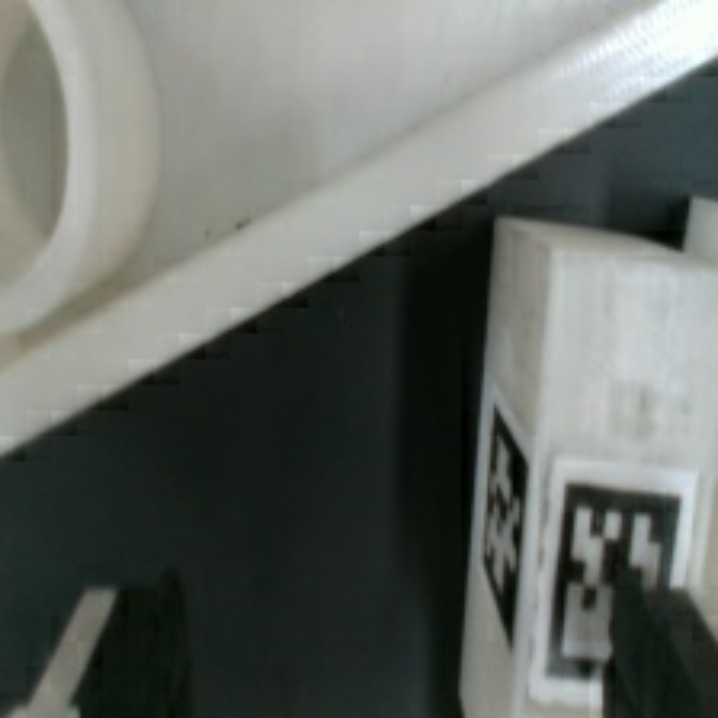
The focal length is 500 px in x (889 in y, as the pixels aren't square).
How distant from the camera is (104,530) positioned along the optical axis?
0.358 ft

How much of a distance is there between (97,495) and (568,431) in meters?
0.094

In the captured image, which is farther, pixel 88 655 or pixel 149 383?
pixel 149 383

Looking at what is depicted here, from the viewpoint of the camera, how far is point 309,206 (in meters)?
0.072

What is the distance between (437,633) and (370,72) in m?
0.070

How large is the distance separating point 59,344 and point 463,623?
86 millimetres

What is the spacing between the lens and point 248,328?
10.4cm

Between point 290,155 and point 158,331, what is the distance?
35 millimetres

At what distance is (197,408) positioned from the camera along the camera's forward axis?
0.106 meters

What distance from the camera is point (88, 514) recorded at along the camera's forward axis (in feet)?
0.356

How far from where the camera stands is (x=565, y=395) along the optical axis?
7.8 cm

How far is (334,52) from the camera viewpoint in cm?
9.6

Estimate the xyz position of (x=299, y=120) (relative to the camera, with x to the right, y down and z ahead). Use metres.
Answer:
(-0.012, -0.025, 0.097)

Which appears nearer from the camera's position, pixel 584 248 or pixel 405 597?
pixel 584 248

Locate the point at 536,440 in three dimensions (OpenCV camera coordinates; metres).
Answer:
(0.027, 0.008, 0.080)

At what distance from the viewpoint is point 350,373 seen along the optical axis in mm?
106

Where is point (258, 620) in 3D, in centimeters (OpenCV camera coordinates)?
(-2.4, 3.4, 11.3)

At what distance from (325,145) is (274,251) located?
0.096 feet

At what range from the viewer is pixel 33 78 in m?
0.092

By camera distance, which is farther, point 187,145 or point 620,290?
point 187,145
